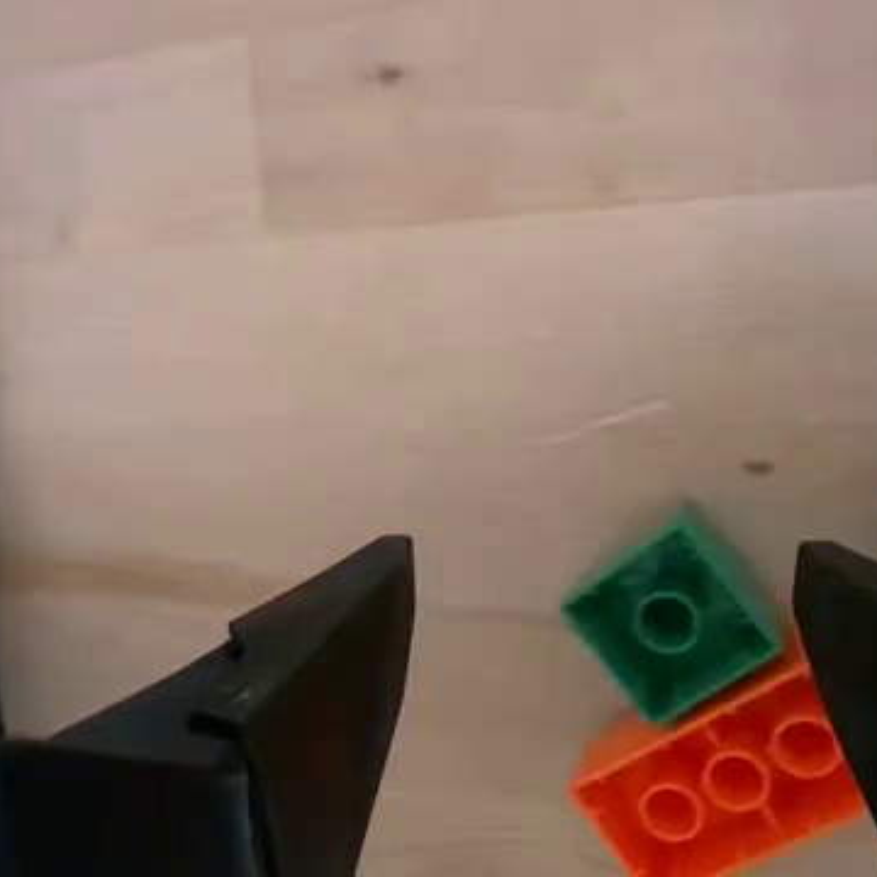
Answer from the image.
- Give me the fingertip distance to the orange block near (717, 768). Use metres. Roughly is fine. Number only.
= 0.07
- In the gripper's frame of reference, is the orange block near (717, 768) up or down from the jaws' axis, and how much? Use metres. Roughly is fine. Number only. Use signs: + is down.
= 0.06
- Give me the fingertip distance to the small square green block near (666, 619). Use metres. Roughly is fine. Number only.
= 0.06
